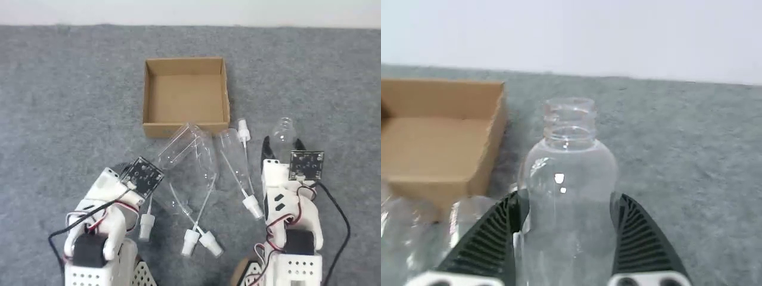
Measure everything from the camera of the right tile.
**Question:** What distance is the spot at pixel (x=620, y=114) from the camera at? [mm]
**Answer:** 381

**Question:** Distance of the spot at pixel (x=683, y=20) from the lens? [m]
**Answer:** 0.404

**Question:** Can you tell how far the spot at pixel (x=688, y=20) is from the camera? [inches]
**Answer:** 15.9

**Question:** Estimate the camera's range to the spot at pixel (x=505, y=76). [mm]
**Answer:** 464

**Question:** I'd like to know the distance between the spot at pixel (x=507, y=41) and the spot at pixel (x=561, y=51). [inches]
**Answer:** 3.7

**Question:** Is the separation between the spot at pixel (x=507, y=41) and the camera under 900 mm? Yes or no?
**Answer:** yes

